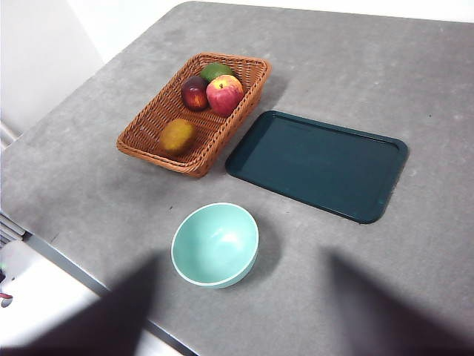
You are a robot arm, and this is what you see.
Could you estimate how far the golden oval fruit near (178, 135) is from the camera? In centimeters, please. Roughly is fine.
61
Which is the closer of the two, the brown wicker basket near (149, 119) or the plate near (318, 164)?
plate
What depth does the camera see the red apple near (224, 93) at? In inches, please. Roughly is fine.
24
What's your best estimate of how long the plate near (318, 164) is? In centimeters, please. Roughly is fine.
27
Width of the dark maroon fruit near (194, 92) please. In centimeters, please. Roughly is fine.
5
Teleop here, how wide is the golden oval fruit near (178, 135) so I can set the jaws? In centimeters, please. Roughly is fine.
6
